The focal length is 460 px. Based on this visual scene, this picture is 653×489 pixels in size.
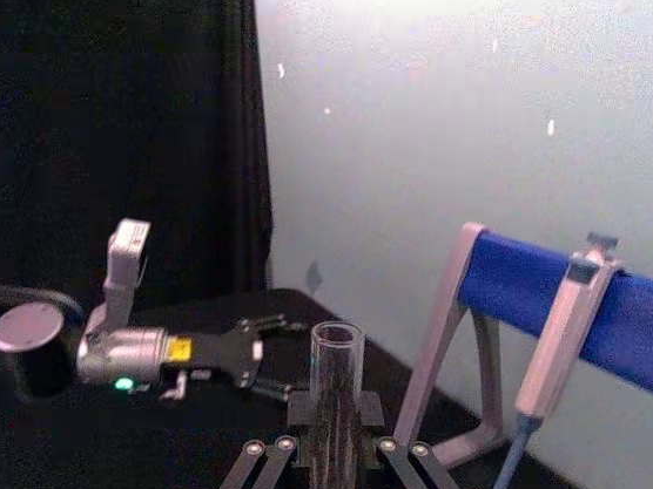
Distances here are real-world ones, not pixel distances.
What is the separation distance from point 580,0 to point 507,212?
210 millimetres

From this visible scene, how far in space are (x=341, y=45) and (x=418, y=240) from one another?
35.1 centimetres

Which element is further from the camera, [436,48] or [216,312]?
[216,312]

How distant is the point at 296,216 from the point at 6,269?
0.578m

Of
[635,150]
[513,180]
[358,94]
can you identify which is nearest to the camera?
[635,150]

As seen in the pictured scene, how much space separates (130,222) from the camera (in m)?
0.368

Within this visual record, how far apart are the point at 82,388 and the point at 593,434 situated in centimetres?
62.7

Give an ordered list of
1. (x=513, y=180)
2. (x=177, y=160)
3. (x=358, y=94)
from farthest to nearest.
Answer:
(x=177, y=160) > (x=358, y=94) > (x=513, y=180)

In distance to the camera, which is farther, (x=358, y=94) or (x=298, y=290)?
(x=298, y=290)

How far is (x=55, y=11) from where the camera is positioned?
0.827 metres

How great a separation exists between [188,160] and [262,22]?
0.333 m

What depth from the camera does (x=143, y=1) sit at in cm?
89.9

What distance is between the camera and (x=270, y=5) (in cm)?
94.9

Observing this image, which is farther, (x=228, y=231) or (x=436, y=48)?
(x=228, y=231)

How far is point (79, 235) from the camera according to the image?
926 mm

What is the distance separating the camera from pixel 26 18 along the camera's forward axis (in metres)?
0.808

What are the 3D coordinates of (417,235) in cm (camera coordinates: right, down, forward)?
(12.8, -1.3, 66.0)

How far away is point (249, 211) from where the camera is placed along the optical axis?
107.6 cm

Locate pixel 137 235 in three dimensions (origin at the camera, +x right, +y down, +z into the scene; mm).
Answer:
(-148, -7, 357)

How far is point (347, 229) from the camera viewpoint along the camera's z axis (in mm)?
818

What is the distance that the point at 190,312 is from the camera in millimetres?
894

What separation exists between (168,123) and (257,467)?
0.957 m

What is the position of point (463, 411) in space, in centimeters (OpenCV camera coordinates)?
(17.7, 21.6, 59.6)
